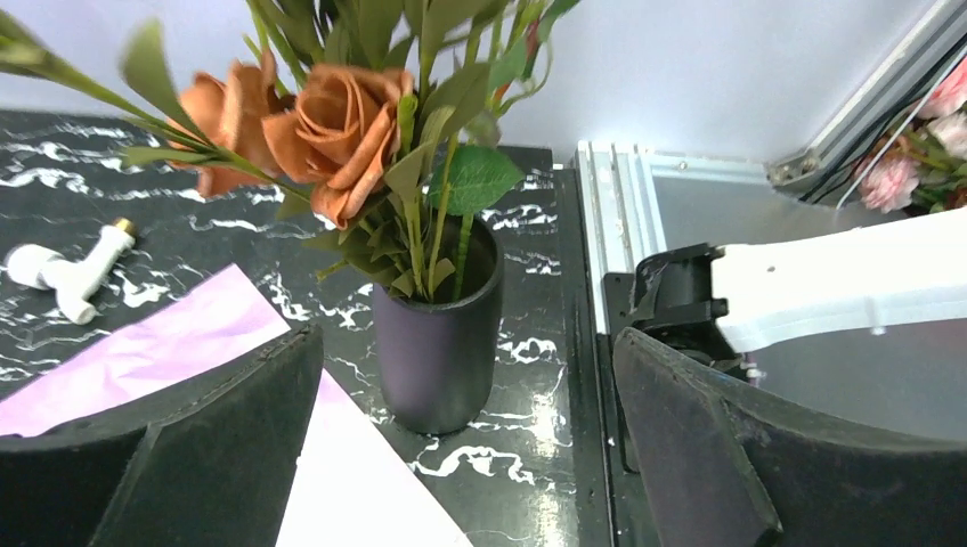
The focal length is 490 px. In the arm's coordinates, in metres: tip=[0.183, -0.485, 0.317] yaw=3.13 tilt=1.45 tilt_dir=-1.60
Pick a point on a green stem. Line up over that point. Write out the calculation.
Green stem: pixel (461, 268)
Spot straight below the gripper: (442, 497)
Error right in the image ≈ 0.002 m
Error up in the image ≈ 0.085 m
Image right, in the arm's axes = (cos(yaw), sin(yaw)) = (cos(3.13), sin(3.13)) = (-1.000, 0.012)
Image up, in the arm's axes = (-sin(yaw), cos(yaw)) = (-0.012, -1.000)
Move = error right * image right + error up * image up = 0.002 * (-1.000, 0.012) + 0.085 * (-0.012, -1.000) = (-0.003, -0.085) m
Target = tip + move = (0.183, -0.485) + (-0.003, -0.085) = (0.180, -0.570) m
Distance to move = sqrt((-0.003)^2 + (-0.085)^2) = 0.085 m
Lined up already (within 0.02 m)? 0.085 >= 0.02, so no
